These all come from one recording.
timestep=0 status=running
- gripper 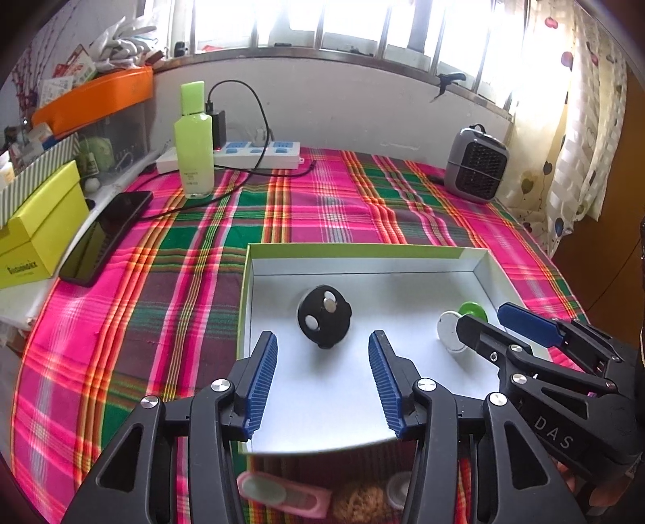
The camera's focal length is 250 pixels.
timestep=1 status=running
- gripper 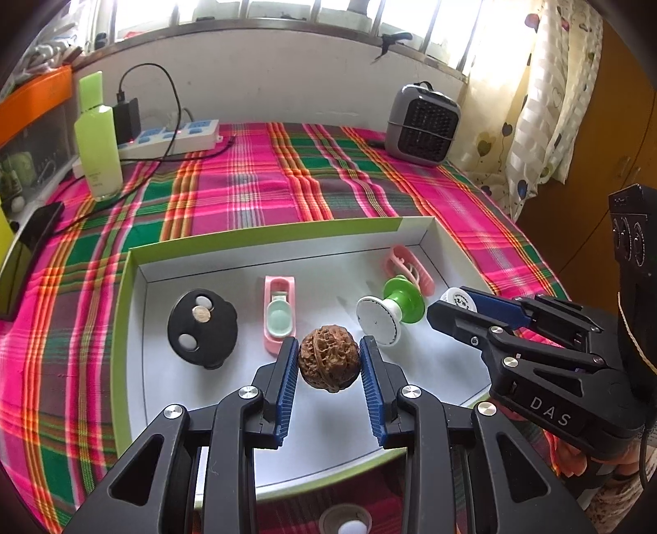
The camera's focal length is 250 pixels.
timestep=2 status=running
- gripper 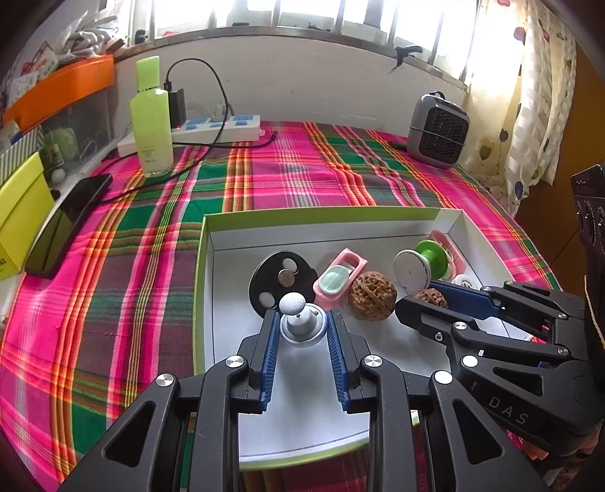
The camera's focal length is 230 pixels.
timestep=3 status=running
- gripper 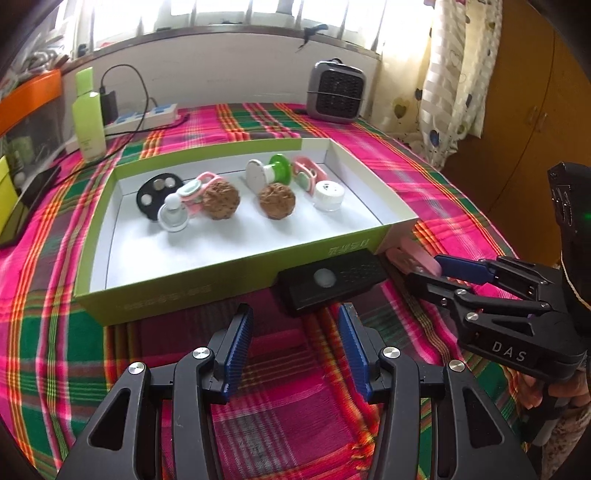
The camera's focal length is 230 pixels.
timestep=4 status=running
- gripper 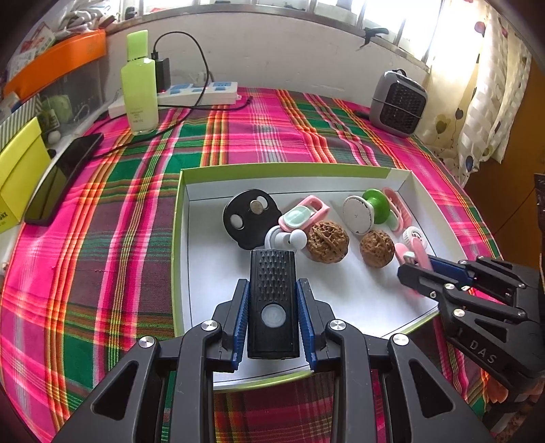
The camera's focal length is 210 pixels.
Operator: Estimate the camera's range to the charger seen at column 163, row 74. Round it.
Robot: 0.25m
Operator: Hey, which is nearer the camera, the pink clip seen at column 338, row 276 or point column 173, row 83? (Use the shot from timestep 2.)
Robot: the pink clip seen at column 338, row 276
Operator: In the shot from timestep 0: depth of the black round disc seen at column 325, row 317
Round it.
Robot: 0.16m
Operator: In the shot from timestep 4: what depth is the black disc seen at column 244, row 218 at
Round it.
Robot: 0.14m
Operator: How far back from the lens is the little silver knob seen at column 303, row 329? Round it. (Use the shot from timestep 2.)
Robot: 0.11m
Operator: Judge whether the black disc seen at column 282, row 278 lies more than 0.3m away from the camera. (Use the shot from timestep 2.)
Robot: no
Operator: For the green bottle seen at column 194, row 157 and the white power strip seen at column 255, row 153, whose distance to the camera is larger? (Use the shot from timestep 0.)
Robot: the white power strip
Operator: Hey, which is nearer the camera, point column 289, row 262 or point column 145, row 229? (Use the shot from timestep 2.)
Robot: point column 289, row 262
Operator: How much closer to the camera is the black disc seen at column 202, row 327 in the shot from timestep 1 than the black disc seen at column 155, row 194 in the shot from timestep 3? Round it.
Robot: 0.03m
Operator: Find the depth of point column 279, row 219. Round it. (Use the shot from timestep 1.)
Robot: 0.22m
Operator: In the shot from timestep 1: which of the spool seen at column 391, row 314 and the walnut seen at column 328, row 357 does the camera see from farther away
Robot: the spool
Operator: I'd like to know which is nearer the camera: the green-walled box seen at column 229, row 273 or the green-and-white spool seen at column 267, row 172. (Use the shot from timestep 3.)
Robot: the green-walled box
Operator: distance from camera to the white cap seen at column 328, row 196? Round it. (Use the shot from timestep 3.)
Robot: 0.19m
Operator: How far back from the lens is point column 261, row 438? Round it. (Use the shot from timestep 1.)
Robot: 0.06m
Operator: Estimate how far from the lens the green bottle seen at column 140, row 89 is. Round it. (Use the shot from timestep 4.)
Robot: 0.18m
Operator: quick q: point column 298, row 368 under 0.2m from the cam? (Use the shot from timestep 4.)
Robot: yes
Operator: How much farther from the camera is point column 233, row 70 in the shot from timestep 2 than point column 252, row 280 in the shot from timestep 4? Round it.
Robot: 0.25m
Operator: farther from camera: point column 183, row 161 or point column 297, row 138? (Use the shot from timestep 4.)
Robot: point column 297, row 138
